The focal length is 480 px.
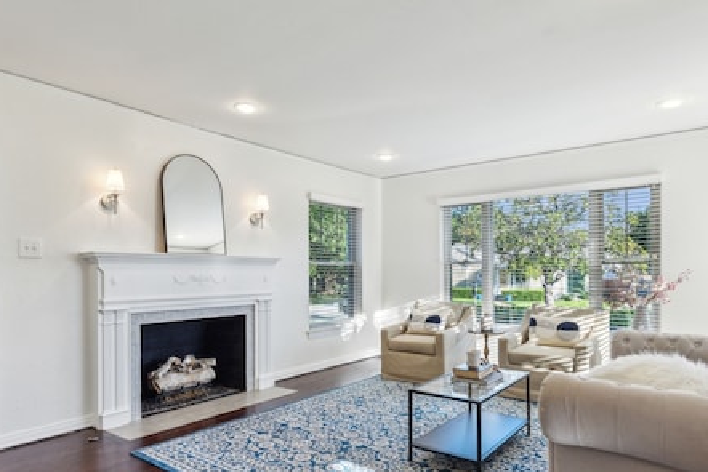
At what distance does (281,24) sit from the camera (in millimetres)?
2685

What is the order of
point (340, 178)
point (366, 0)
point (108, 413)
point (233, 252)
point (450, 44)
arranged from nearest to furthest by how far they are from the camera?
point (366, 0), point (450, 44), point (108, 413), point (233, 252), point (340, 178)

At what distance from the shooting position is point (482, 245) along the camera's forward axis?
591 centimetres

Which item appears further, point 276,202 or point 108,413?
point 276,202

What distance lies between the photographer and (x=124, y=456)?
2923 millimetres

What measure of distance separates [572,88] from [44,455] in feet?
14.3

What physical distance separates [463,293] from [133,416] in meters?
3.97

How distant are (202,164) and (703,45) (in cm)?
378

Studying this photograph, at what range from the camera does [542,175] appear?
5.48 metres

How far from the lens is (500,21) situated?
2.64 m

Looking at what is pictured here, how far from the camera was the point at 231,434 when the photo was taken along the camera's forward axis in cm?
327

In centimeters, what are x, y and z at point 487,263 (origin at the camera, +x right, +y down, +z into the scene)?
(162, 35, 584)

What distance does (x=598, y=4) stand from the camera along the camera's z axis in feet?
8.16

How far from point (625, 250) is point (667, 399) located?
3732mm

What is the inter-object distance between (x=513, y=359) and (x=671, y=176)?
2.36m

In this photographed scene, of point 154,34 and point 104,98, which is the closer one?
point 154,34

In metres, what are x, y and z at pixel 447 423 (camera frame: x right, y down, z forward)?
(0.63, 1.26, 3.14)

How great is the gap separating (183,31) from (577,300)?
177 inches

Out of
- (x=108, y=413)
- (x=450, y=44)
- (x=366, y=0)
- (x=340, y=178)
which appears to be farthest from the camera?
(x=340, y=178)

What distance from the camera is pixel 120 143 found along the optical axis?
12.8ft

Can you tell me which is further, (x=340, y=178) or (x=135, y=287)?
(x=340, y=178)

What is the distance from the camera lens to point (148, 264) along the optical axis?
150 inches

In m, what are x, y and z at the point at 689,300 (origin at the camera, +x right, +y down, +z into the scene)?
(3.17, 0.62, 4.55)
